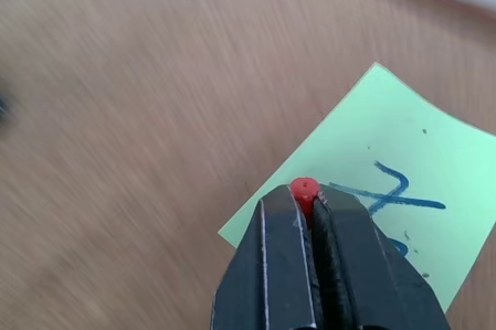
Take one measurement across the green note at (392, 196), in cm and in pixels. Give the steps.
Physical span: about 6.4 cm
Edge pixels: (296, 149), (484, 242)
Span in the image = sqrt((484 - 296)^2 + (242 - 149)^2) = 210 px
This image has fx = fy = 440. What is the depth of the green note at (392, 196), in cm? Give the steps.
Distance = focal length * physical span / span in the image = 440 * 6.4 / 210 = 13.4 cm
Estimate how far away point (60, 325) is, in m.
0.124
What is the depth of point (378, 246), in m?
0.070
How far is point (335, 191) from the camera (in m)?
0.090
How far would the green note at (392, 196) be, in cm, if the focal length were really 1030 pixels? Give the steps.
Distance = focal length * physical span / span in the image = 1030 * 6.4 / 210 = 31.4 cm
